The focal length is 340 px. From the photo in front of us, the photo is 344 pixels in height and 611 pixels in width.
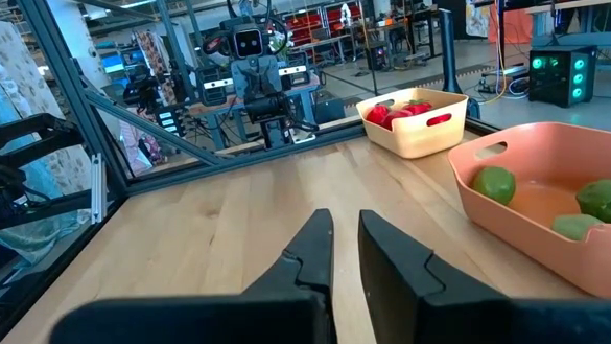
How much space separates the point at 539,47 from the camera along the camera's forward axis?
349.1 cm

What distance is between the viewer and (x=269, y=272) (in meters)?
0.067

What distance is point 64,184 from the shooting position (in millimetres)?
2916

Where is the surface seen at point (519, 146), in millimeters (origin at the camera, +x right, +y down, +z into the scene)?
(257, -30, 399)

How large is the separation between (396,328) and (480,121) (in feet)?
2.047

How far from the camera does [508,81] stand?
389.7cm

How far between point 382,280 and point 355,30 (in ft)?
15.140

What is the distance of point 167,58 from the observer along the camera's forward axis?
2.723 metres

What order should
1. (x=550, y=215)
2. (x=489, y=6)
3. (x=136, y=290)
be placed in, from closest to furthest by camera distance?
(x=550, y=215), (x=136, y=290), (x=489, y=6)

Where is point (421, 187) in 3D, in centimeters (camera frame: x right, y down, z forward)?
(16.5, 2.2, 47.9)

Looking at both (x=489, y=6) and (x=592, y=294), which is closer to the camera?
(x=592, y=294)

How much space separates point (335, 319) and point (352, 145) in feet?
1.521

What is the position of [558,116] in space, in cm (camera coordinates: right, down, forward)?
(226.7, -49.6, 296.5)

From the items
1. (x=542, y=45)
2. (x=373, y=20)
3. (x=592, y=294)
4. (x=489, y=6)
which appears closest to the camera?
(x=592, y=294)

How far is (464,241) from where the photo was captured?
350 mm

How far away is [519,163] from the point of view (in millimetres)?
405

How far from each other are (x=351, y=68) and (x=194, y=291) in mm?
4378

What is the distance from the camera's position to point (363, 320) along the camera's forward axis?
28.7 centimetres

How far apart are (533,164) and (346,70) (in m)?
4.239

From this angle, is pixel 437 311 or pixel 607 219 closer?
pixel 437 311

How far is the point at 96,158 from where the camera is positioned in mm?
698

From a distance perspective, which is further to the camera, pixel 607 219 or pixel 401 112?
pixel 401 112

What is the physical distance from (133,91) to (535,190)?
221.3 centimetres
